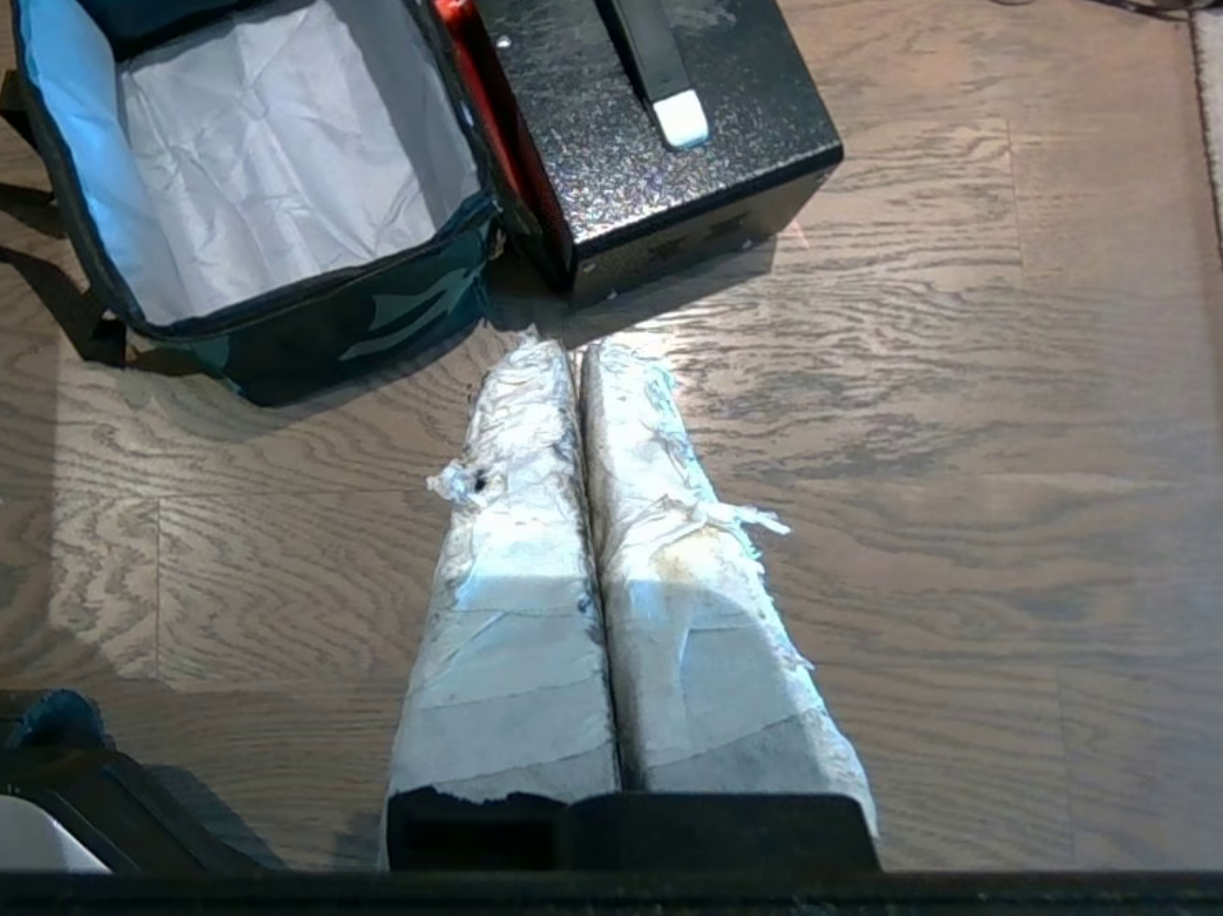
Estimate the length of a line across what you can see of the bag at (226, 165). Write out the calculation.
True span ≈ 24.5 cm
Opposite edges: (46, 165), (491, 165)
Span in pixels = 491 − 46 = 445 px
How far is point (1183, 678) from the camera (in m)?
0.570
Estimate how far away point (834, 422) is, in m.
0.595
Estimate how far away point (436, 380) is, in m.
0.614
